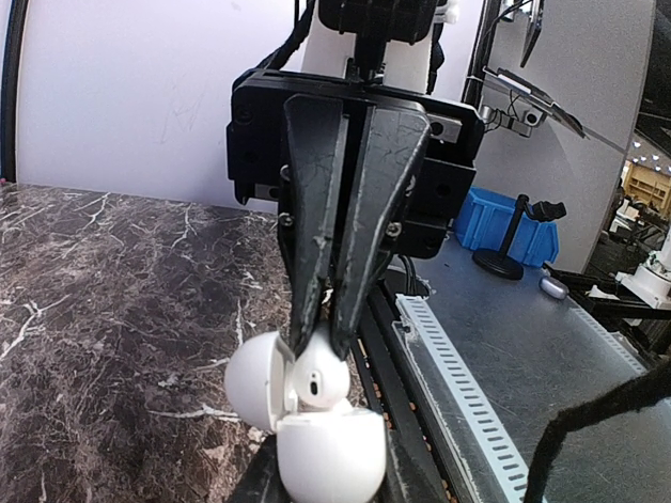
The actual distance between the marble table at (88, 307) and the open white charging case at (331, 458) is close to 14 in.
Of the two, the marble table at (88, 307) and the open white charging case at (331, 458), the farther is the marble table.
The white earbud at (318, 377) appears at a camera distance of 3 in.
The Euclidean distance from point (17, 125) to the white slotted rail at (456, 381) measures 38 in.
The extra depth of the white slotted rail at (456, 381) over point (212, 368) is 2 in.
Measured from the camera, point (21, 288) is 12 in away.
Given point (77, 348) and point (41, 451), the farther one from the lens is point (77, 348).
